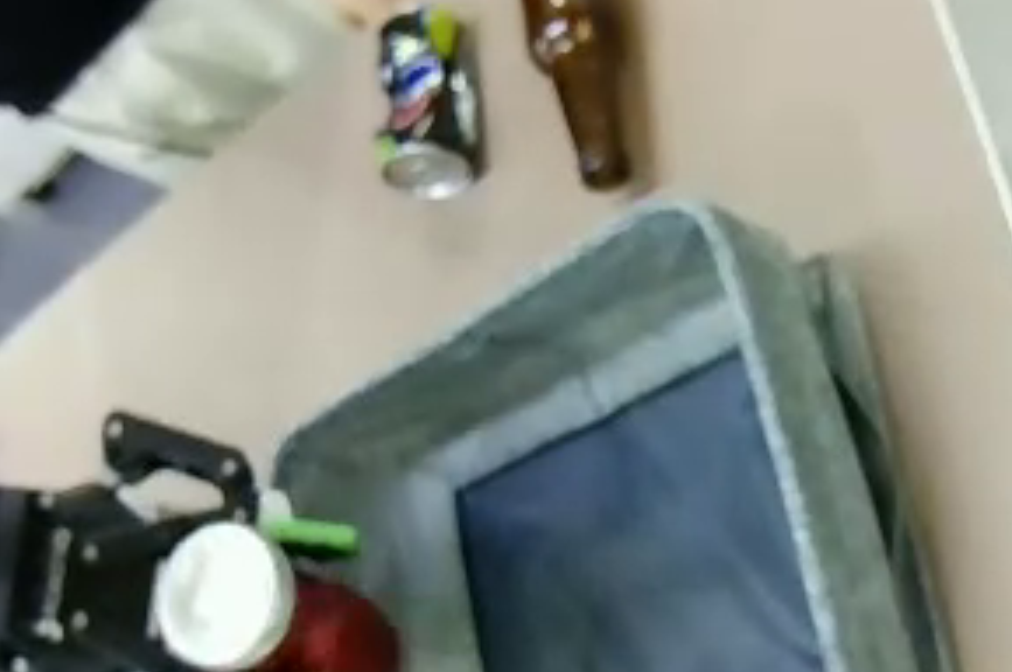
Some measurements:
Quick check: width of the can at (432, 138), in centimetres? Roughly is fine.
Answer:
About 5 centimetres.
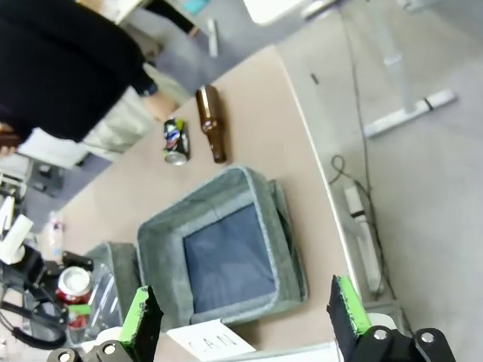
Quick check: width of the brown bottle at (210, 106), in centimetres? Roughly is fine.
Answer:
About 5 centimetres.
